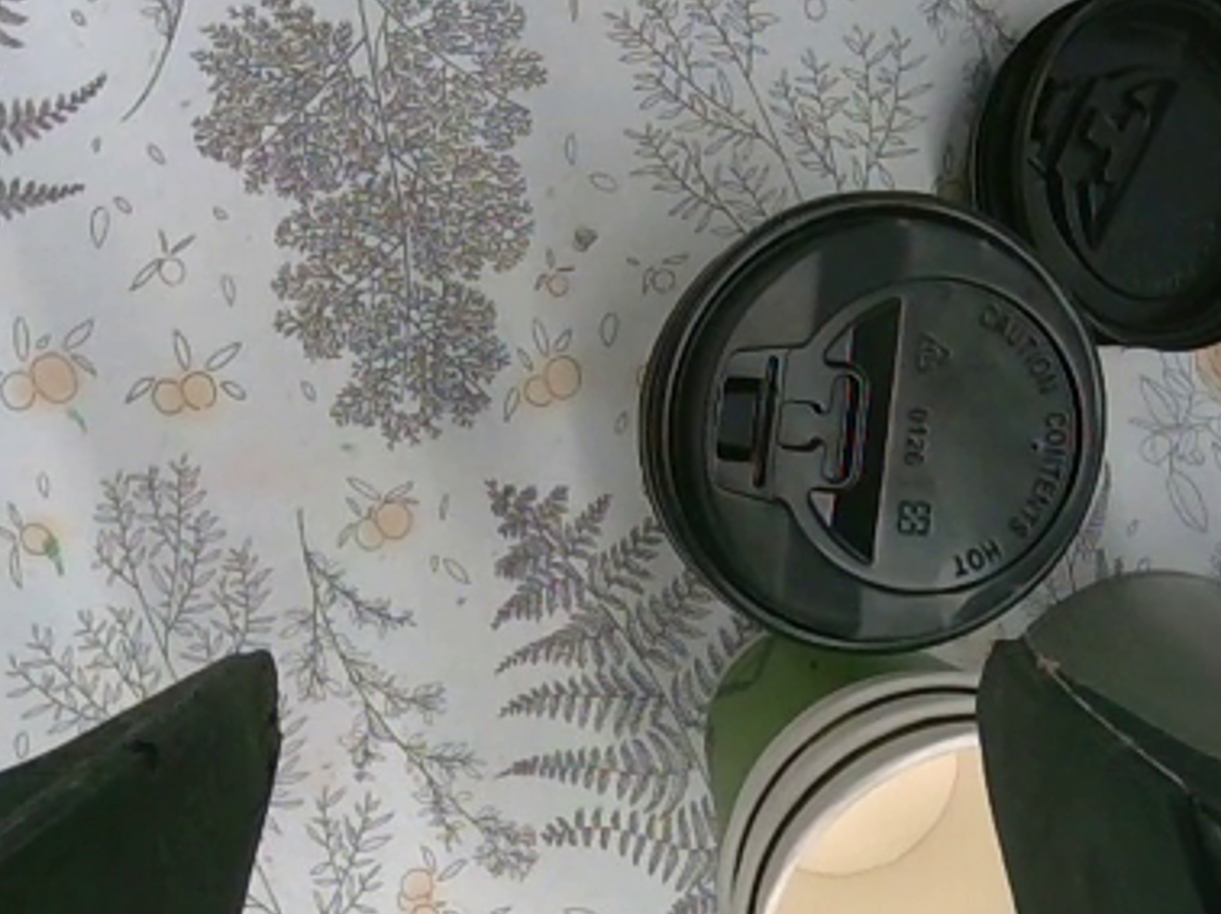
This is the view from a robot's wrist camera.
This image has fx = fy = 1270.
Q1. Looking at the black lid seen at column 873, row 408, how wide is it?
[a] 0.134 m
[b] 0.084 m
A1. b

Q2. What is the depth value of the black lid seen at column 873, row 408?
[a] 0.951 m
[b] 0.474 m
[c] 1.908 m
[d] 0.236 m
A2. d

